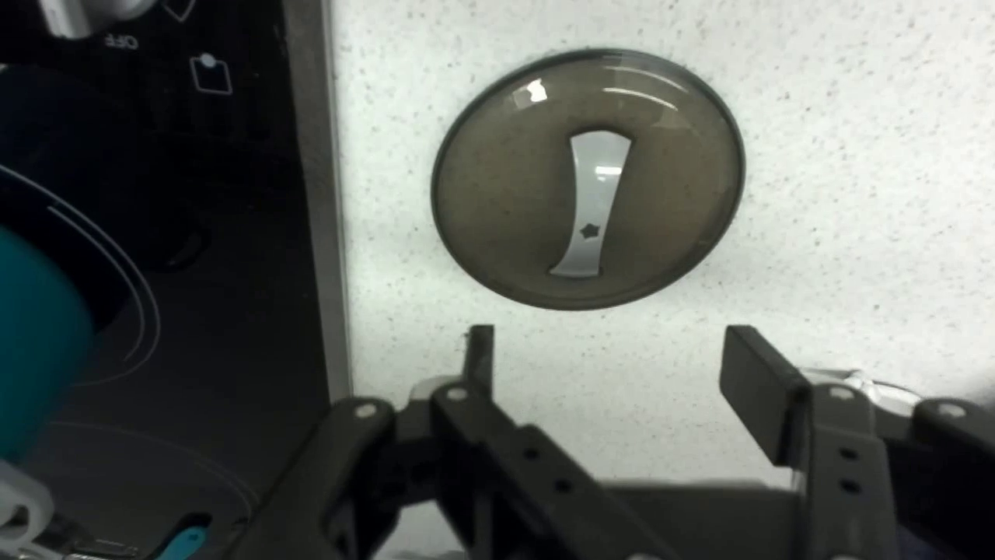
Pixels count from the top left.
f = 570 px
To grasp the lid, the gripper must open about 106 mm.
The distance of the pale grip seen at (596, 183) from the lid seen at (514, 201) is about 30 mm.
